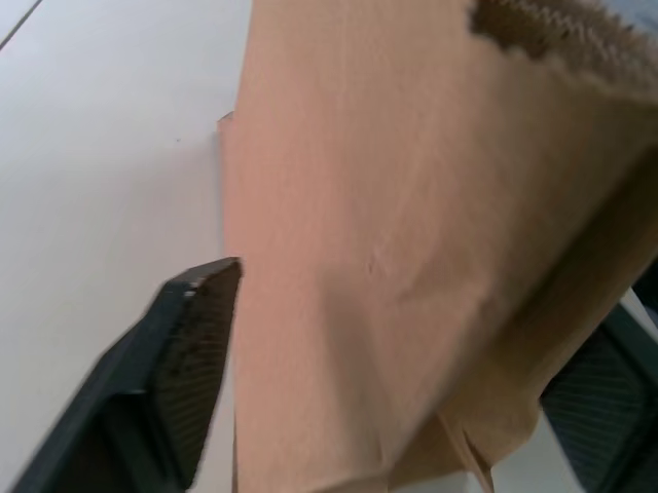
Prompt: How far back from the lens is the spot at (333, 380), in meters? Format: JSON
Response: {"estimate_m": 0.10}

Prompt: How far back from the lens is the spot at (607, 309), in meters? Format: JSON
Response: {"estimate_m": 0.06}

Prompt: How far back from the lens is the spot at (313, 186), in meters? Format: JSON
Response: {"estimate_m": 0.11}

Prompt: How far back from the lens is the spot at (615, 391), in meters? Format: JSON
Response: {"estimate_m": 0.06}

Prompt: How far back from the lens is the spot at (167, 452), in meters? Format: JSON
Response: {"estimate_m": 0.06}

Prompt: How far back from the lens is the spot at (615, 410), in meters? Format: JSON
Response: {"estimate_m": 0.06}

Prompt: Not the pixel distance, the real one: how far is the spot at (313, 186) from the spot at (167, 452), in meters? Format: JSON
Response: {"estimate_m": 0.07}

